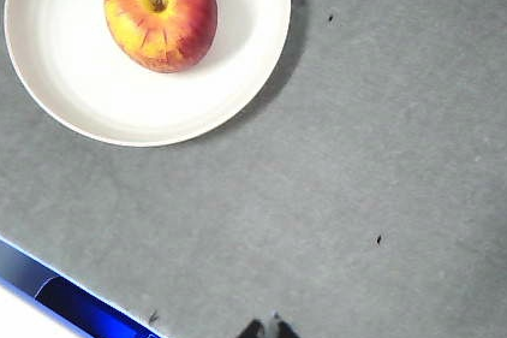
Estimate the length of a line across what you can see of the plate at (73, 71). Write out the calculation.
Real size ~ 19.2 cm
Edge pixels: (6, 43), (284, 43)
Size in pixels = 284 - 6 = 278 px
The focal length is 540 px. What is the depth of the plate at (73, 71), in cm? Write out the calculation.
Distance = focal length * real size / size in pixels = 540 * 19.2 / 278 = 37.3 cm
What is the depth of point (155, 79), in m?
0.389
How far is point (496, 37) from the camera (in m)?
0.385
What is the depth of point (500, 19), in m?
0.387
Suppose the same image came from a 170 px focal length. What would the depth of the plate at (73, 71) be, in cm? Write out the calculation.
Distance = focal length * real size / size in pixels = 170 * 19.2 / 278 = 11.7 cm
